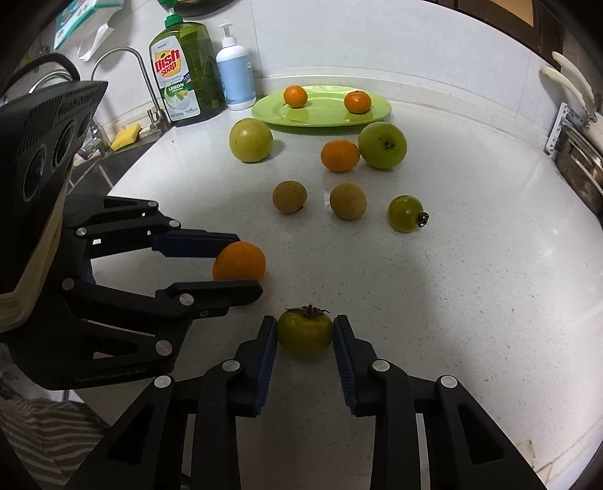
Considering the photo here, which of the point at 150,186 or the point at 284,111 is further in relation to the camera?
the point at 284,111

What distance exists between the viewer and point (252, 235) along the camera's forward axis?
0.594 ft

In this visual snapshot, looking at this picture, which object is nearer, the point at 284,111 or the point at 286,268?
the point at 286,268

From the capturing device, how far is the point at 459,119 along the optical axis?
0.33m

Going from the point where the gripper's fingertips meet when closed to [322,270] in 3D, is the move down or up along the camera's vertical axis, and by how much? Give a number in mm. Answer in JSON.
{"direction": "up", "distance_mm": 29}

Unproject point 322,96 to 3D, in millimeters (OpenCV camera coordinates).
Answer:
(34, -305, 357)

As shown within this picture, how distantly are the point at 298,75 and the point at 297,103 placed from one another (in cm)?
12.8

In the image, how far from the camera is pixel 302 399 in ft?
0.37

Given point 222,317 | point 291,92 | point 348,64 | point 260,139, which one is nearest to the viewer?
point 222,317

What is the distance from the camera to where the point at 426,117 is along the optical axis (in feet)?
1.04

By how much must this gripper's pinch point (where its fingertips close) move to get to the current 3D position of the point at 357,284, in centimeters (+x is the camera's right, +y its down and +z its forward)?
(3.4, -2.0, 2.2)

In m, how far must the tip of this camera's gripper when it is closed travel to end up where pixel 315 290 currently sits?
0.03

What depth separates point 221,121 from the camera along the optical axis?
346mm

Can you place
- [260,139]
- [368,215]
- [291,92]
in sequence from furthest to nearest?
[291,92], [260,139], [368,215]

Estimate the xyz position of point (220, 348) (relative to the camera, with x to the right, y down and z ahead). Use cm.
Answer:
(-5.3, 5.6, 13.1)

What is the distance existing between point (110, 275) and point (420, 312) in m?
0.27

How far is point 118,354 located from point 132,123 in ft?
2.40

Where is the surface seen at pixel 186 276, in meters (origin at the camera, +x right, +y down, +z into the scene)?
(-0.091, 0.014, 0.163)

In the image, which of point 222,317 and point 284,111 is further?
point 284,111

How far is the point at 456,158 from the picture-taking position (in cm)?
24.0

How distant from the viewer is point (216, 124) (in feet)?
1.11

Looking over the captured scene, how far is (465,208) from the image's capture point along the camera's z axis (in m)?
0.19

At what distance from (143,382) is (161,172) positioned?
0.27 meters

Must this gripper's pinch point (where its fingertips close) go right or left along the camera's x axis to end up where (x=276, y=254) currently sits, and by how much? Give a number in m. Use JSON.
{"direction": "left", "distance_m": 0.022}

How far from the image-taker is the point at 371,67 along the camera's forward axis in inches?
12.96

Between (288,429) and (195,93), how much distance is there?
0.48 metres

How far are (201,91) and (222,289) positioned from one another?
40.4 cm
